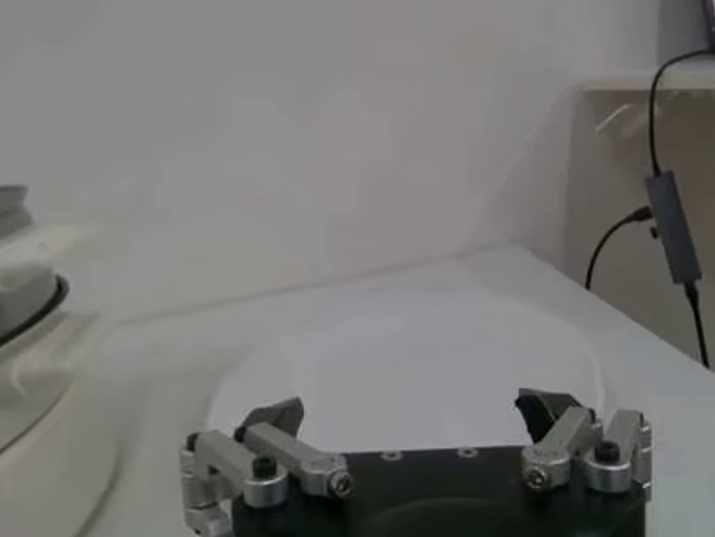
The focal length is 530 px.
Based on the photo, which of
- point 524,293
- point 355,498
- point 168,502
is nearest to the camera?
point 355,498

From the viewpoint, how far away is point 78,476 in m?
0.366

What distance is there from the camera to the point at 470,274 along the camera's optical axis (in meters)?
0.706

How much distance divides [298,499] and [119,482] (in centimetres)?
34.1

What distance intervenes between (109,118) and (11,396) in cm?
43.5

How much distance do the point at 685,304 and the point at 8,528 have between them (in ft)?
2.990

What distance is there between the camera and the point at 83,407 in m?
0.387

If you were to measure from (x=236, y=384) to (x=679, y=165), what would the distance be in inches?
27.50

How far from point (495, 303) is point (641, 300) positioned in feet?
1.443

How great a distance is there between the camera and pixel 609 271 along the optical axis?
81.4 centimetres

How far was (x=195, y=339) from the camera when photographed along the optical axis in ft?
2.173

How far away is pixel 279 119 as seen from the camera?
0.685 metres

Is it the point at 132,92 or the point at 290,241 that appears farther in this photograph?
the point at 290,241

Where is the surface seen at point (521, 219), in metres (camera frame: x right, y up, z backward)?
(0.250, 0.074, -0.787)

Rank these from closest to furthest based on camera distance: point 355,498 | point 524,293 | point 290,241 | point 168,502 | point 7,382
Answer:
1. point 355,498
2. point 7,382
3. point 168,502
4. point 524,293
5. point 290,241

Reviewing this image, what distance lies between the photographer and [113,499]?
0.401m

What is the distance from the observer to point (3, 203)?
13.66 inches

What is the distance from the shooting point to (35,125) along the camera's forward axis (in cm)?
63.3

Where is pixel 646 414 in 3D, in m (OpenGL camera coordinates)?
(0.214, -0.108, -0.374)

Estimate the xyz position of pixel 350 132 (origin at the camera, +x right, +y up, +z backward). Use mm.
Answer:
(-8, 181, -705)

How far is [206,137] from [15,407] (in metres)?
0.441

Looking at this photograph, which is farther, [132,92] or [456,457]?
[132,92]

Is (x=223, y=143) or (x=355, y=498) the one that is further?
(x=223, y=143)
